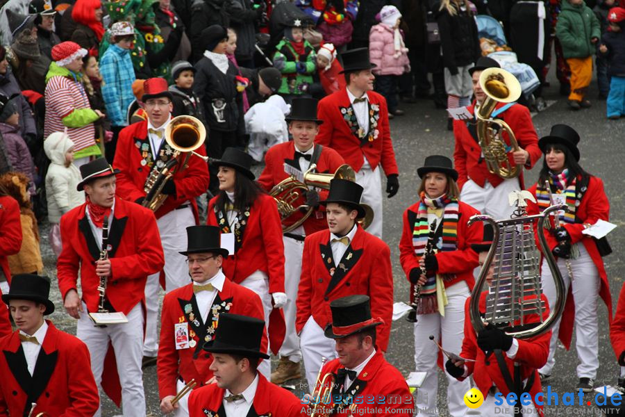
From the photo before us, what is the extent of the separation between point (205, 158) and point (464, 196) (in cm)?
343

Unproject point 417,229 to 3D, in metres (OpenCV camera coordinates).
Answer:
(0.87, 0.18, 16.97)

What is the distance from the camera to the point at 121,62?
2711 centimetres

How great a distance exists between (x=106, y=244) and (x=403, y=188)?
13421 mm

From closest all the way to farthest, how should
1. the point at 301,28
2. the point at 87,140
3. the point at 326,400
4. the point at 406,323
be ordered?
the point at 326,400 → the point at 406,323 → the point at 87,140 → the point at 301,28

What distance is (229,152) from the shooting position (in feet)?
55.7

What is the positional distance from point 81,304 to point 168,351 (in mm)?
2181

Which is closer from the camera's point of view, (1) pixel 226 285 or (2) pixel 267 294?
(1) pixel 226 285

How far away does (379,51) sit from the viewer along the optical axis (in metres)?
34.9

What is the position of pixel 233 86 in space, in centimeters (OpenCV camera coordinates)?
(-107, -165, 2772)

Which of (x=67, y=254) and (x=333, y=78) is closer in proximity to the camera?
(x=67, y=254)

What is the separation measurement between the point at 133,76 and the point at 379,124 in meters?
6.46

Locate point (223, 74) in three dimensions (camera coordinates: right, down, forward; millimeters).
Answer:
(-1191, -1798, 27484)

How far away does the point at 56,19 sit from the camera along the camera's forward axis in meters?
29.3

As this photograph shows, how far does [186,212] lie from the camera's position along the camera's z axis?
1994 cm

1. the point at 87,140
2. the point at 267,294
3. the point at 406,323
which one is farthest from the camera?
the point at 87,140

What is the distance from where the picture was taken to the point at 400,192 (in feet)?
95.6

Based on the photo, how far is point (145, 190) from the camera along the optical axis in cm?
1917

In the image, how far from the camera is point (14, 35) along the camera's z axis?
26.9 m

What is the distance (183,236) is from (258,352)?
800 centimetres

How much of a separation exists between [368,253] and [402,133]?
754 inches

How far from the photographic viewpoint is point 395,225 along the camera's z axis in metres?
26.7
